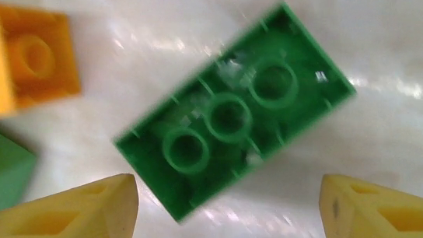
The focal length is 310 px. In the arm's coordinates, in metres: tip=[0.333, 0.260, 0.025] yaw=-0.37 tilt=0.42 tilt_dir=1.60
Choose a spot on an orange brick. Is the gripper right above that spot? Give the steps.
Orange brick: at (36, 59)
Where the gripper would land: (236, 169)
Offset right in the picture ~ -0.063 m
Offset up in the picture ~ 0.040 m
Picture right, in the arm's axes = (cos(yaw), sin(yaw)) = (cos(-0.37), sin(-0.37)) = (0.932, -0.362)
Picture up, in the arm's axes = (-sin(yaw), cos(yaw)) = (0.362, 0.932)
Move = offset right * picture right + offset up * picture up = -0.063 * (0.932, -0.362) + 0.040 * (0.362, 0.932) = (-0.044, 0.060) m
Target = tip + move = (0.333, 0.260) + (-0.044, 0.060) = (0.289, 0.320) m
Length of the move = sqrt((-0.044)**2 + 0.060**2) = 0.074 m
Lined up (within 0.02 m)? 0.074 >= 0.02, so no
